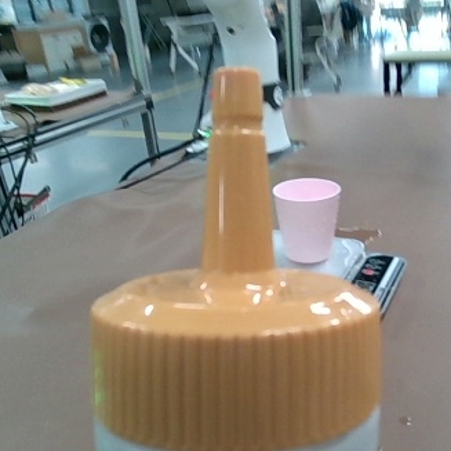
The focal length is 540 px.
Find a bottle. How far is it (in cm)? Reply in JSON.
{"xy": [239, 366], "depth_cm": 7.8}
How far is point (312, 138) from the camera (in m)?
1.282
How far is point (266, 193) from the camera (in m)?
0.099
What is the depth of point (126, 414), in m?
0.082
